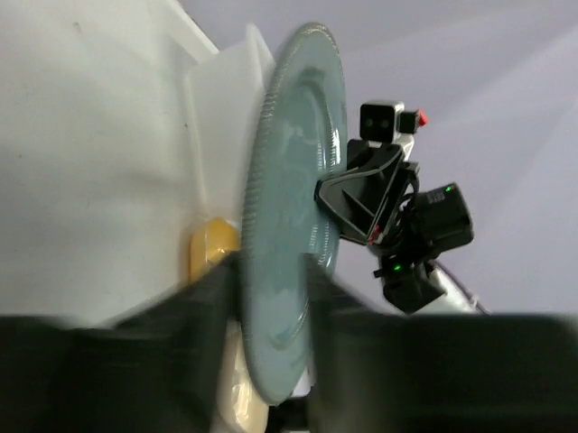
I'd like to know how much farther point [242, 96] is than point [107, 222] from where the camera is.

6 inches

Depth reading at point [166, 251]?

17 inches

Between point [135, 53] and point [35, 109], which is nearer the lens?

point [35, 109]

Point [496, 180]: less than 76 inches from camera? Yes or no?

yes

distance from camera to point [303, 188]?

10 inches

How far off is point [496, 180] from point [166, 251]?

30 inches

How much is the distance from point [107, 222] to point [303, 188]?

8 inches

